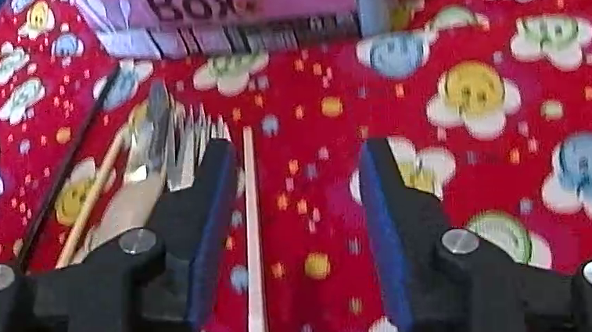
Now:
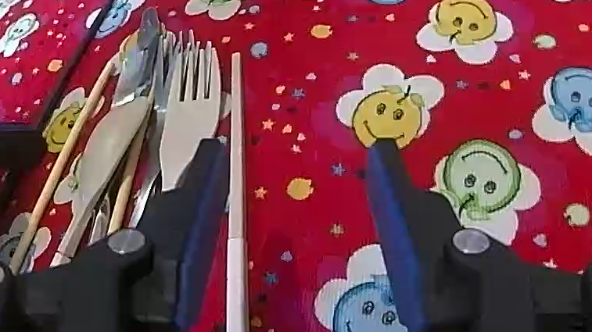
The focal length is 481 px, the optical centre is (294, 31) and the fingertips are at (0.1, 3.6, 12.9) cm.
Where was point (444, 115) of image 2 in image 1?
[456, 189]
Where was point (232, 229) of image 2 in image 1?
[253, 307]
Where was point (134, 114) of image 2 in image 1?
[148, 191]
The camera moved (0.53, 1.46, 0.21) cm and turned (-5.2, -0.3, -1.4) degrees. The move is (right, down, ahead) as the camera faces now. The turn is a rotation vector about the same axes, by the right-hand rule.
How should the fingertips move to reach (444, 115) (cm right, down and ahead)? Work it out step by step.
Match in image 1: (456, 189)
Lens distortion: too large to triangulate
Depth ~ 16.6 cm
Right of the camera ~ 5.4 cm
Down from the camera ~ 3.0 cm
From the fingertips = (right, down, depth) - fingertips = (5.4, 3.0, 16.6) - (0.1, 3.6, 12.9) = (5.3, -0.6, 3.7) cm
Between the fingers? no
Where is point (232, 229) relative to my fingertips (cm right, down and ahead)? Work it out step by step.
Match in image 1: (253, 307)
Lens distortion: too large to triangulate
Depth ~ 15.5 cm
Right of the camera ~ -2.1 cm
Down from the camera ~ 6.9 cm
From the fingertips = (right, down, depth) - fingertips = (-2.1, 6.9, 15.5) - (0.1, 3.6, 12.9) = (-2.2, 3.3, 2.6) cm
Between the fingers? no
